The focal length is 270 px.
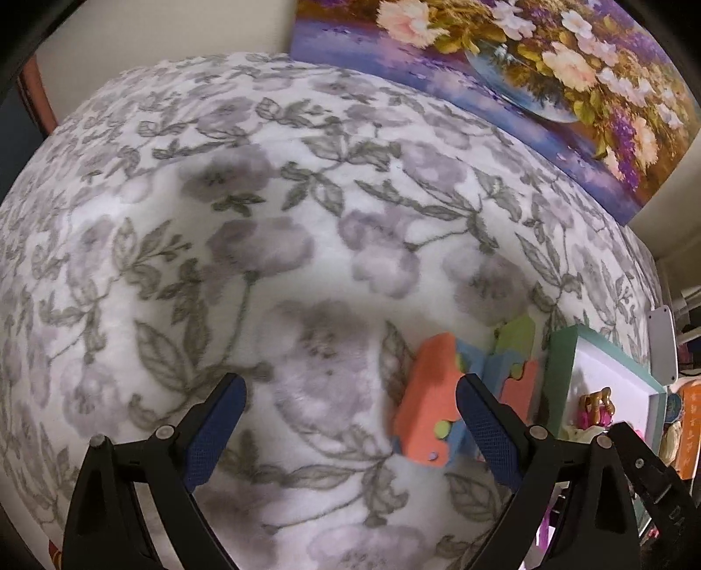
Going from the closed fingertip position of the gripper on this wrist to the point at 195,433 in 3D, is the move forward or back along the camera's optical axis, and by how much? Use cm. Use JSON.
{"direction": "back", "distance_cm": 6.3}

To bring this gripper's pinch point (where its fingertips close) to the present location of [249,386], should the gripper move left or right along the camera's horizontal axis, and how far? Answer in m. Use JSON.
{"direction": "left", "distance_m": 0.054}

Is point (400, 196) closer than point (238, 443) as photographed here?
No

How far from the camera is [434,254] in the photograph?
0.571 ft

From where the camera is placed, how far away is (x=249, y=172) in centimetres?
17.9

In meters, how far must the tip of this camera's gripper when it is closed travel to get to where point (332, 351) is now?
0.020

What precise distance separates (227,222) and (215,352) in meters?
0.087

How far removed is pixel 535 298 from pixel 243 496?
241mm

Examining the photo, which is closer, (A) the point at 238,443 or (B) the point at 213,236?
(A) the point at 238,443

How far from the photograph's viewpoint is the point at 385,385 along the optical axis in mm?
144

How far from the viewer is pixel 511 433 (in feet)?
0.218

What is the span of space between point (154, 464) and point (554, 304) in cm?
26.2

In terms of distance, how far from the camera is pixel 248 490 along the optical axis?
114 millimetres

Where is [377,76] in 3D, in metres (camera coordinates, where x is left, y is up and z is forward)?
(-0.037, 0.294, 0.260)

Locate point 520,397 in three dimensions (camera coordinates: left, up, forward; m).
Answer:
(-0.104, -0.058, 0.132)

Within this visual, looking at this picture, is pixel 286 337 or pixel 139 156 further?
pixel 139 156

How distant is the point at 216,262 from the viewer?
0.503ft

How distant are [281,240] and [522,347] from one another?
6.72 inches

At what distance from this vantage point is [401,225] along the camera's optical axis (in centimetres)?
17.8

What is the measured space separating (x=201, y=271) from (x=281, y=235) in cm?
5.6

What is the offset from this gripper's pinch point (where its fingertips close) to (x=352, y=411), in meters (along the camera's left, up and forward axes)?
(-0.002, -0.024, 0.007)

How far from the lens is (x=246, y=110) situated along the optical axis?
0.207 metres

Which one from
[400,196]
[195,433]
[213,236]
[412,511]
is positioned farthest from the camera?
[400,196]

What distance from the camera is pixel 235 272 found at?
0.153 m

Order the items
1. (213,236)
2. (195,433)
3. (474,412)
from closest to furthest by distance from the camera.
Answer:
(195,433)
(474,412)
(213,236)

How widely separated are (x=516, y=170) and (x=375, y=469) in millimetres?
308

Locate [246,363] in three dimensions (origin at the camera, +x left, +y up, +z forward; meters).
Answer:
(0.056, -0.034, 0.137)
